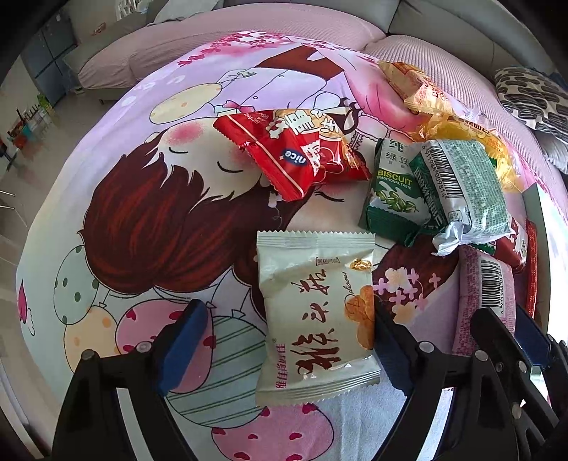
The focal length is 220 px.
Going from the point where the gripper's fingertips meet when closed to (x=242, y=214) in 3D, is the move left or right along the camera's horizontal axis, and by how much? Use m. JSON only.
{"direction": "left", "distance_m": 0.024}

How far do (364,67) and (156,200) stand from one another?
28.1cm

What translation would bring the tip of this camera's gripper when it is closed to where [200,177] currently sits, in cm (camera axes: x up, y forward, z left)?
(8.0, 0.3, 5.5)

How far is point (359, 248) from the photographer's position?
11.0 centimetres

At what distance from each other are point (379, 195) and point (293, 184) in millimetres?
51

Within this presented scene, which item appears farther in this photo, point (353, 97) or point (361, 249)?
point (353, 97)

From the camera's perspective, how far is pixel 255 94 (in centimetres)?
15.3

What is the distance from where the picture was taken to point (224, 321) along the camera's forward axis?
0.353 feet

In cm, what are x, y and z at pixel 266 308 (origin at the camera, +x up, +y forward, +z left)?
(-3.0, 9.8, 0.8)

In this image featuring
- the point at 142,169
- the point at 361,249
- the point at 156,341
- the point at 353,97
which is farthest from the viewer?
the point at 353,97

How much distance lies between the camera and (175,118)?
14.5cm

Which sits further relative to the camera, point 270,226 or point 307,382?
point 270,226

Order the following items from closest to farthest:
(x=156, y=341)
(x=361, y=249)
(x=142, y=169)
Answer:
1. (x=156, y=341)
2. (x=361, y=249)
3. (x=142, y=169)

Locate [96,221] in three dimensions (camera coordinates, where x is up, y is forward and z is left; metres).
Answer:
(0.017, 0.118, 0.139)

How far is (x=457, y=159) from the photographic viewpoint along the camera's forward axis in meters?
0.087

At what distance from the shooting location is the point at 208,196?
0.130 m

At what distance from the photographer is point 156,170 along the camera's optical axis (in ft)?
0.434

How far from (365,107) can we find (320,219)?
0.408 feet

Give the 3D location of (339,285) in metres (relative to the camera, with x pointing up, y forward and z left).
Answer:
(-0.020, 0.099, -0.027)

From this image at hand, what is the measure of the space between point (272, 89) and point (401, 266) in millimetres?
174

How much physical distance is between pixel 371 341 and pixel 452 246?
6.8 centimetres

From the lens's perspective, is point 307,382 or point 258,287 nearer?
point 307,382

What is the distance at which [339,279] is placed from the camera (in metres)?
0.101

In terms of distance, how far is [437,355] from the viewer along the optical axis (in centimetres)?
6.1

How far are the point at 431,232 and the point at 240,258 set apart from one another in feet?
0.383

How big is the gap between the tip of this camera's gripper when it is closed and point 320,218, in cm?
5.5

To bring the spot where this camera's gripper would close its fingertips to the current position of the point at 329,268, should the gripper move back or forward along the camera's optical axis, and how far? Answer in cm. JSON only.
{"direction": "back", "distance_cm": 2.6}
